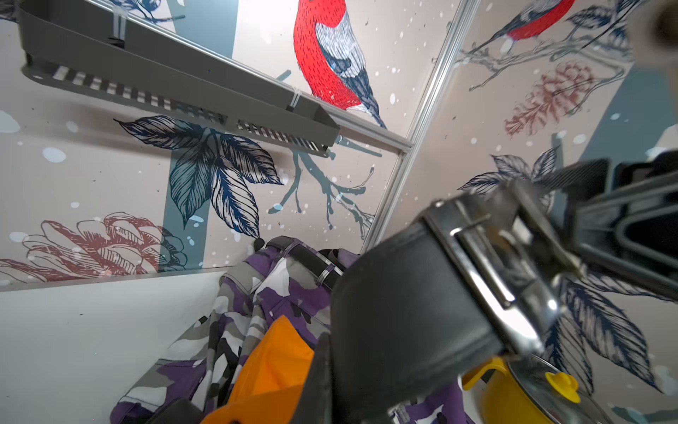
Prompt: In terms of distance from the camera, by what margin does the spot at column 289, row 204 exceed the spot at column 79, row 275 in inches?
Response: 8.8 inches

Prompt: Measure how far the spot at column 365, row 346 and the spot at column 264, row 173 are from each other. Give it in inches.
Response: 22.7 inches

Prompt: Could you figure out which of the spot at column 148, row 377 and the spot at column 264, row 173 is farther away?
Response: the spot at column 264, row 173

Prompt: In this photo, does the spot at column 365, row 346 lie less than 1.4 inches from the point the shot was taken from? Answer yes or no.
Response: no

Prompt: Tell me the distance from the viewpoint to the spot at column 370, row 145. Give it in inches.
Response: 29.5 inches

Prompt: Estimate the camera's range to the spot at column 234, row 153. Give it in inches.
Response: 21.2 inches

